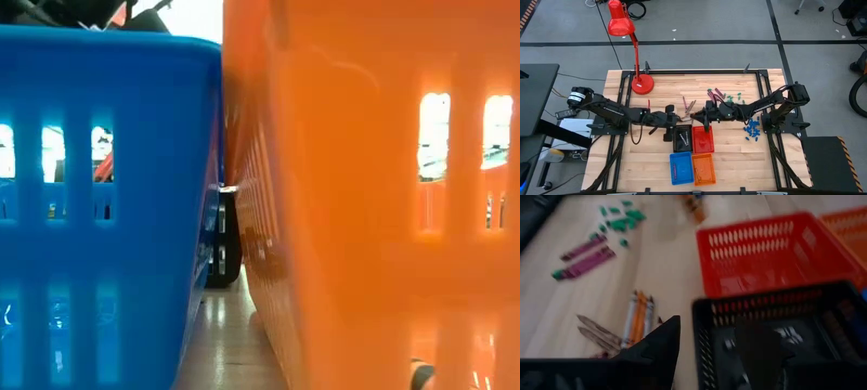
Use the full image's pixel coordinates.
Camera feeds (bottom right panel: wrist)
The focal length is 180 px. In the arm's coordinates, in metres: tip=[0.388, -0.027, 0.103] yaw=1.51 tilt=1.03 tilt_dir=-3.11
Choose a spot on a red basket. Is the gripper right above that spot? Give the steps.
Red basket: at (775, 255)
Where the gripper would land: (718, 370)
Gap right in the picture: about 0.100 m
Gap up in the picture: about 0.159 m
Picture right, in the arm's axes = (cos(yaw), sin(yaw)) = (cos(1.51), sin(1.51)) = (0.061, 0.998)
Picture up, in the arm's axes = (-sin(yaw), cos(yaw)) = (-0.998, 0.061)
Move = gap right * picture right + gap up * picture up = 0.100 * (0.061, 0.998) + 0.159 * (-0.998, 0.061) = (-0.153, 0.109) m
Target = tip + move = (0.388, -0.027) + (-0.153, 0.109) = (0.235, 0.082) m
Distance to move = sqrt((-0.153)^2 + 0.109^2) = 0.188 m
Lined up (within 0.02 m)? 0.188 >= 0.02, so no
